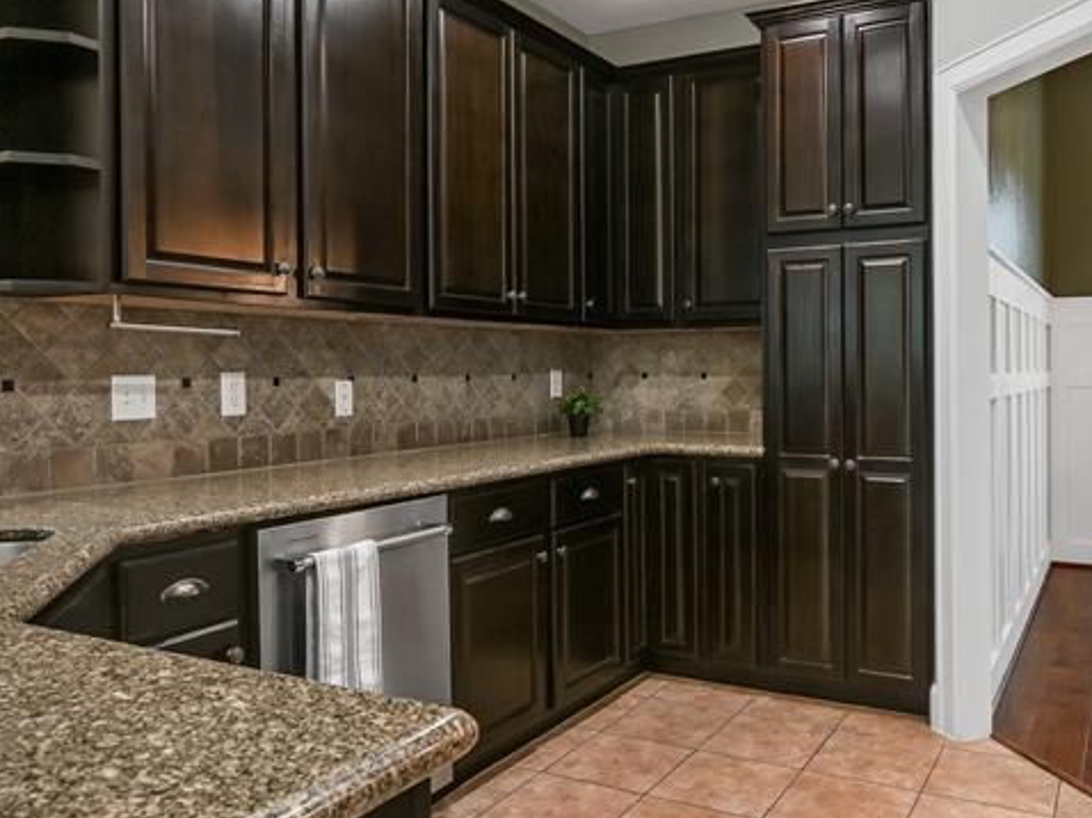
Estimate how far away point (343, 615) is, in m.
2.436
